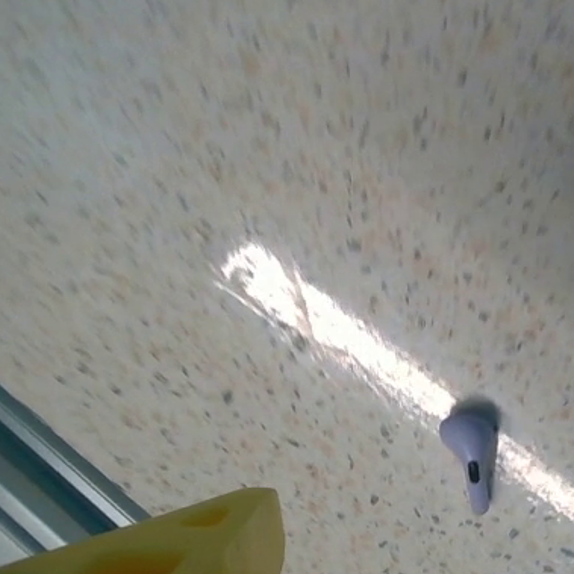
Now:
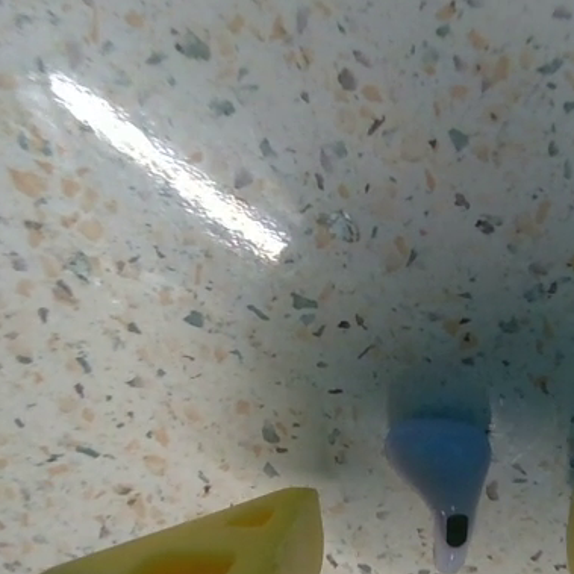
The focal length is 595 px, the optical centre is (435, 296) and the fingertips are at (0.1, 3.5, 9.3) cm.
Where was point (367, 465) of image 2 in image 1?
[434, 448]
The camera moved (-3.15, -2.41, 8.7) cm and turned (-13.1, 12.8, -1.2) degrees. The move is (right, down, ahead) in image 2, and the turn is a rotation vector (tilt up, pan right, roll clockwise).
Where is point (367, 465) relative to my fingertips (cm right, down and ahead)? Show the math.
In image 1: (434, 448)
Lens distortion: small
With the camera's turn undone = (434, 448) rotated by (13.1, -12.8, 1.2) degrees = (299, 309)
Parallax in y = 309 − 465 = -156 px
Pixels from centre = 309 − 296 = 13 px
Depth = (focal length × move down − pixels from centre × move ahead) / parallax = (595 × (-2.41) − 13 × 8.7) / (-156) = (-1433.95 − 113.1) / (-156) = -1547.05 / (-156) = 9.9 cm
Right of the camera = (x − centre x) × depth / focal length = (367 − 435) × 9.9 / 595 = -1.1 cm
Down from the camera = (y − centre y) × depth / focal length = (465 − 296) × 9.9 / 595 = 2.8 cm
Offset = (right, down, depth) − fingertips = (-1.1, 2.8, 9.9) − (0.1, 3.5, 9.3) = (-1.2, -0.7, 0.6) cm
Between the fingers? maybe
